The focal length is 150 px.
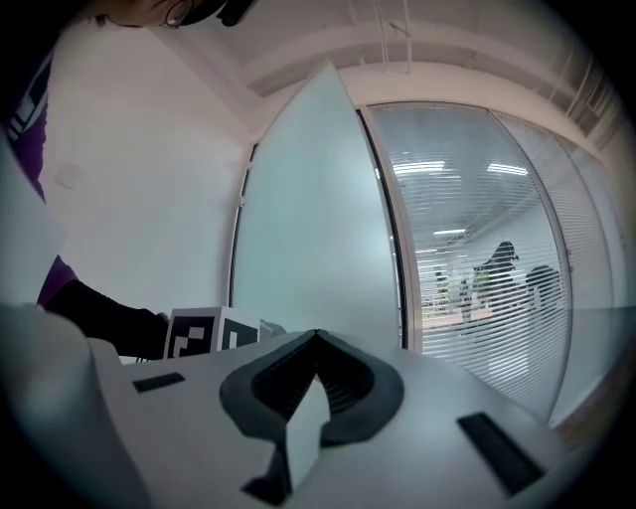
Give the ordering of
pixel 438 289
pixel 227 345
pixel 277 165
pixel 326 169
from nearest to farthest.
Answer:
pixel 227 345 < pixel 438 289 < pixel 326 169 < pixel 277 165

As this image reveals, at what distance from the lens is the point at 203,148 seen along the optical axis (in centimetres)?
68.7

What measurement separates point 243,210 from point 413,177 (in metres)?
1.003

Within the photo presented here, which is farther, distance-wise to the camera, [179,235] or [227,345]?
[179,235]

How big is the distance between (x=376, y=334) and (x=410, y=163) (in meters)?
0.806

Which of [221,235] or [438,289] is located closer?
[438,289]

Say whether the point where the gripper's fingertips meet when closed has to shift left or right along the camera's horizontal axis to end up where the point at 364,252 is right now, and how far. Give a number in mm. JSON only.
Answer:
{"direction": "right", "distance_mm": 202}

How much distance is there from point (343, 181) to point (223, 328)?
781 millimetres

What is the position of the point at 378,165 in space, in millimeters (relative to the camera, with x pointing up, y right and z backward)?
(458, 304, -655)

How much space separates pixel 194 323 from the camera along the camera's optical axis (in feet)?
0.330

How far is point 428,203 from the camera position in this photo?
548 millimetres

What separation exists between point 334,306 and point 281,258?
0.344 m

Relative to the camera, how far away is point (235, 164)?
930 mm

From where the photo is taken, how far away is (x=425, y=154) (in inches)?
23.17

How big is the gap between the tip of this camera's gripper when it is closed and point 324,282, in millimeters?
537

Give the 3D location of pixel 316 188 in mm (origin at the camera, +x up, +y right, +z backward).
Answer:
(364, -5, -756)

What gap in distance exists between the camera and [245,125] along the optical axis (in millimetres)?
1010

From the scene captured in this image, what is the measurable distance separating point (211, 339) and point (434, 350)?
0.692 m

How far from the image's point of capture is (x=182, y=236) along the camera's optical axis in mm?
606

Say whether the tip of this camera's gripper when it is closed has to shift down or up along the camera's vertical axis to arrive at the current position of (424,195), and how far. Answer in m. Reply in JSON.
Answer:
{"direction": "up", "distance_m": 0.328}

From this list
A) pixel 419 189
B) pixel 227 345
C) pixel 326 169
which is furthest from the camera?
pixel 326 169

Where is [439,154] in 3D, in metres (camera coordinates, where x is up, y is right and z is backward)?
(0.537, 0.642, -0.566)

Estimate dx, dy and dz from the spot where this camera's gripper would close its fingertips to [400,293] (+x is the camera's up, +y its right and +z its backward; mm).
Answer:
(-89, 327, -417)

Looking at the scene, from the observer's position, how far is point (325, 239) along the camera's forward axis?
2.227 ft

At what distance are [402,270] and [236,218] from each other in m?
0.996

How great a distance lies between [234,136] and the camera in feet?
2.980

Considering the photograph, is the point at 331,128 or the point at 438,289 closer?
the point at 438,289
